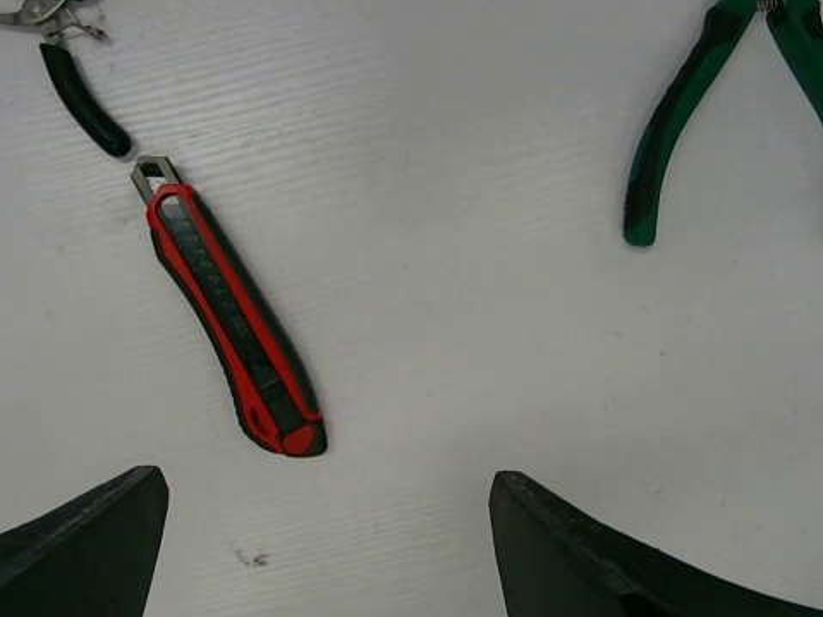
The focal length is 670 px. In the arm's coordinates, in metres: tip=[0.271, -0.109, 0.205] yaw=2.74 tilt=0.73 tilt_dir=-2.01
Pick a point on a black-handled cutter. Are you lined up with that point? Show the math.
Black-handled cutter: pixel (67, 62)
Spot straight below the gripper: (328, 383)
Gap right in the image ≈ -0.117 m
Gap up in the image ≈ 0.148 m
Image right, in the arm's axes = (cos(yaw), sin(yaw)) = (cos(2.74), sin(2.74)) = (-0.920, 0.391)
Image up, in the arm's axes = (-sin(yaw), cos(yaw)) = (-0.391, -0.920)
Move = gap right × image right + gap up × image up = -0.117 × (-0.920, 0.391) + 0.148 × (-0.391, -0.920) = (0.050, -0.182) m
Target = tip + move = (0.271, -0.109) + (0.050, -0.182) = (0.321, -0.291) m
Distance to move = √(0.050² + (-0.182)²) = 0.189 m
Lined up (within 0.02 m)? 0.189 ≥ 0.02, so no
